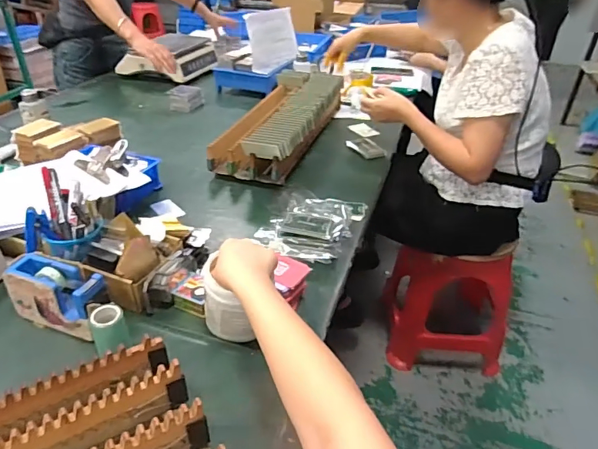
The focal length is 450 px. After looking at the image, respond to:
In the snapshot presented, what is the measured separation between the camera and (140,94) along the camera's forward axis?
1529mm

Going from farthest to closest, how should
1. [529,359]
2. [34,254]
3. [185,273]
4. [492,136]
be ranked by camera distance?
[529,359] → [492,136] → [185,273] → [34,254]

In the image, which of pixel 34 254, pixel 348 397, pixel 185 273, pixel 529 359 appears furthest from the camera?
pixel 529 359

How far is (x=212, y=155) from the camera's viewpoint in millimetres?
997

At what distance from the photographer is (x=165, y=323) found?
2.126 ft

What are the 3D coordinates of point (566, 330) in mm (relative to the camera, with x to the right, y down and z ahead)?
(945, 379, 1647)

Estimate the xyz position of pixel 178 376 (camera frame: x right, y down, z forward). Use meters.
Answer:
(-0.128, 0.160, 0.465)

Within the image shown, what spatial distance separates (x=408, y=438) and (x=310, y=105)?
3.222ft

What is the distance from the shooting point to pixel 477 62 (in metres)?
0.99

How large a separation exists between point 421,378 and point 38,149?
1.29 metres

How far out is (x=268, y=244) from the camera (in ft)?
2.57

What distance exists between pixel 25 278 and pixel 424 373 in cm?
129.4

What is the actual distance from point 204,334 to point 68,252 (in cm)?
25.8

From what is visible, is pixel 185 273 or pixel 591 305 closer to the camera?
pixel 185 273

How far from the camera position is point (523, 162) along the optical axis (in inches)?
43.63

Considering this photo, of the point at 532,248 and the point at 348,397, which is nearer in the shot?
the point at 348,397

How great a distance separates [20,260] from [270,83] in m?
1.08

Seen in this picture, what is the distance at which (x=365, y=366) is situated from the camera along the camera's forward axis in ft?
5.02

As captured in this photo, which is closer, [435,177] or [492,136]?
[492,136]

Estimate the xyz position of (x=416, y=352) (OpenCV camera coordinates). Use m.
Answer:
(0.385, 0.422, 1.498)

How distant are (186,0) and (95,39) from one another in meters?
0.49

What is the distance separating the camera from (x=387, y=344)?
1522mm

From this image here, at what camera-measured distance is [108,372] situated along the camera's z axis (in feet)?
1.55
